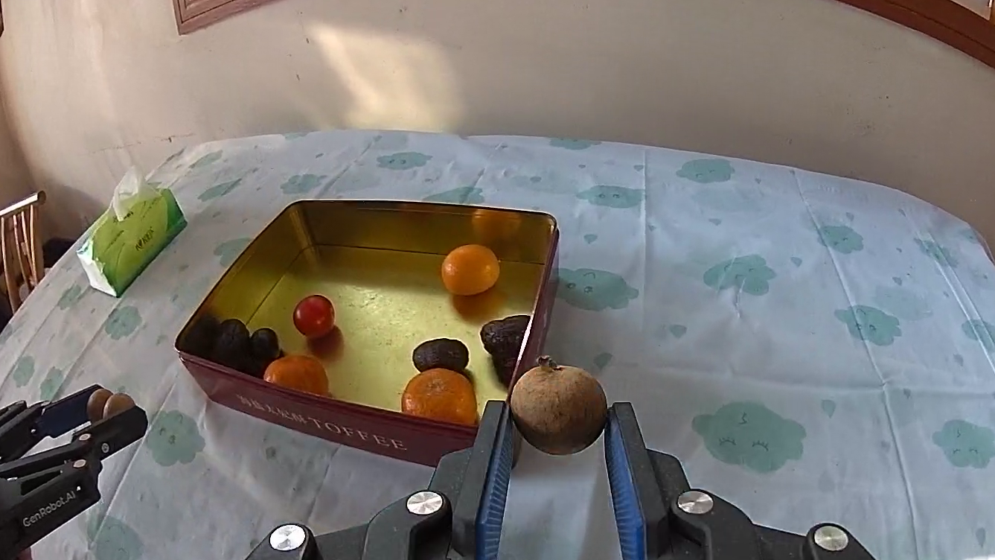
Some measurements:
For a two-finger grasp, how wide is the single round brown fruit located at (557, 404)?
roughly 2.5 cm

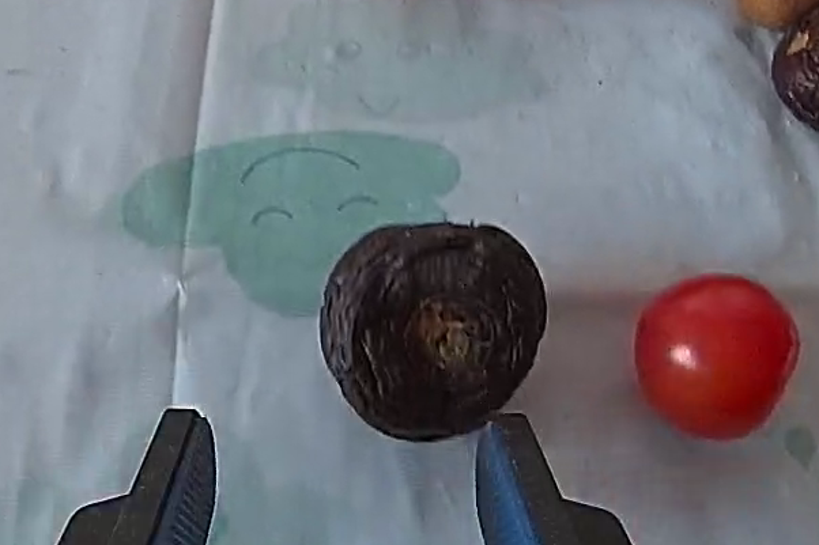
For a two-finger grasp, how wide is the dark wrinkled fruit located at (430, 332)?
roughly 3.8 cm

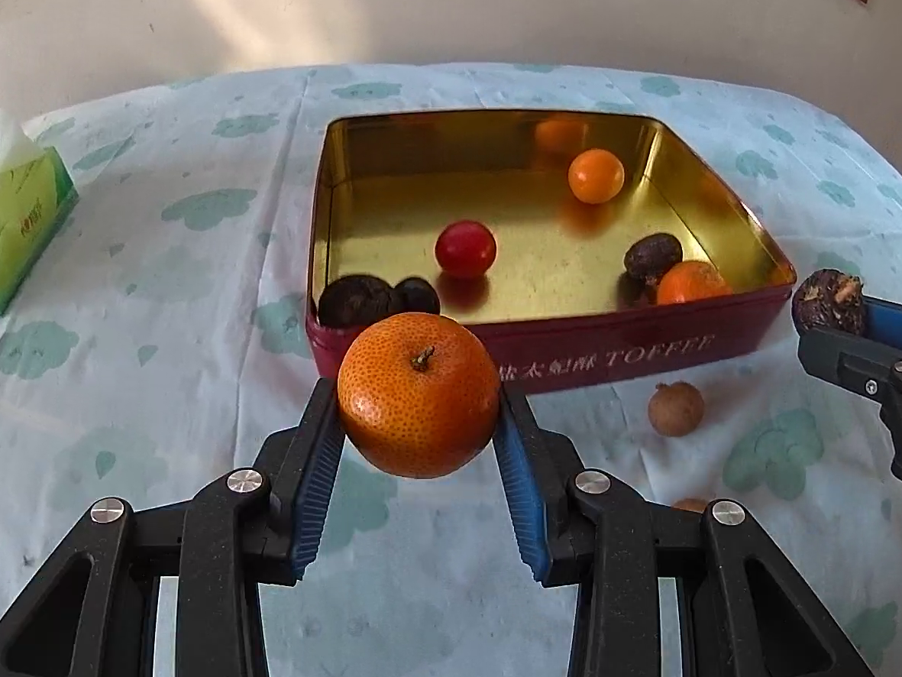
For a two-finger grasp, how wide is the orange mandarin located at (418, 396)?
roughly 3.8 cm

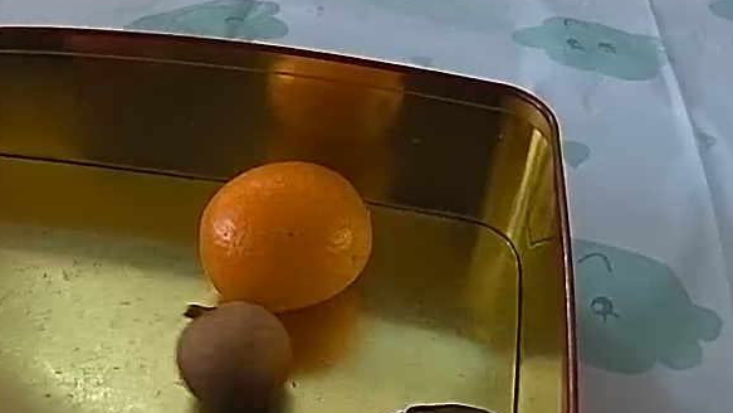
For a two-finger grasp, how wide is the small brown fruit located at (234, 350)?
roughly 2.5 cm

